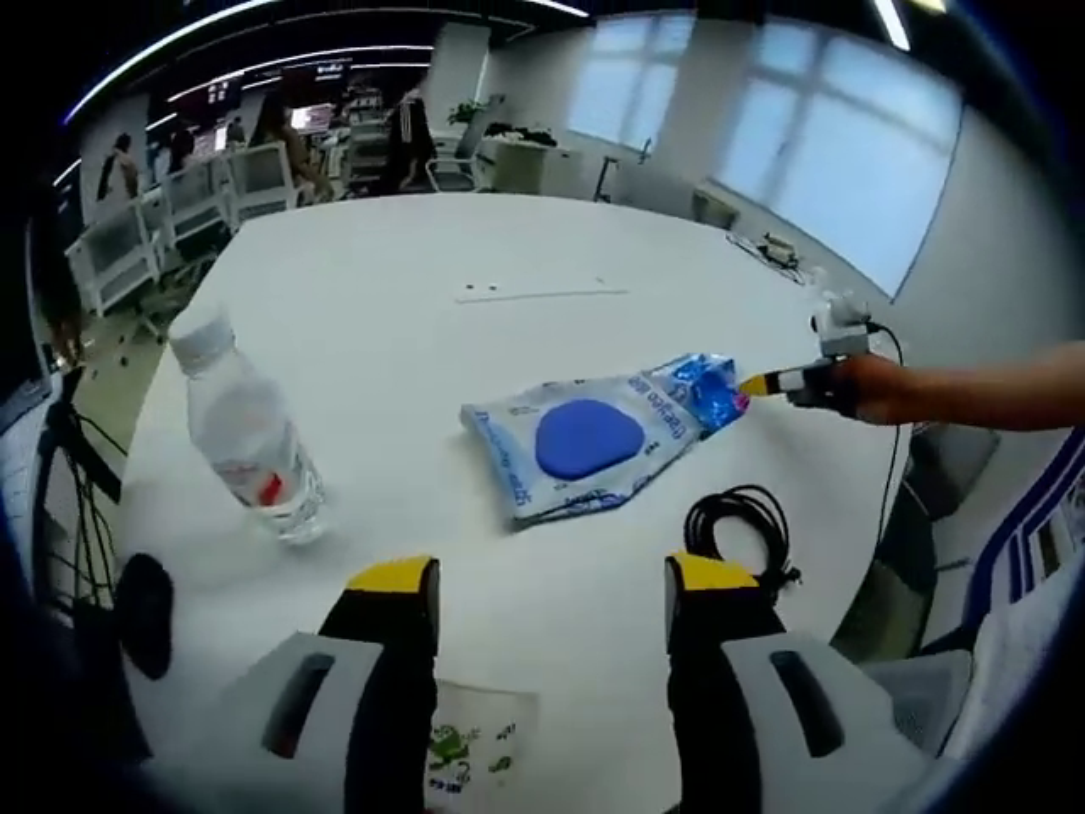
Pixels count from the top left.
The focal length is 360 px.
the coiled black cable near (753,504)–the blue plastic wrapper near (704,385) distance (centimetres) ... 15.2
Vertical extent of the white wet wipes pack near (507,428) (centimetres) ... 2.1
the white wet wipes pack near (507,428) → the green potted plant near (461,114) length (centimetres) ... 364.5
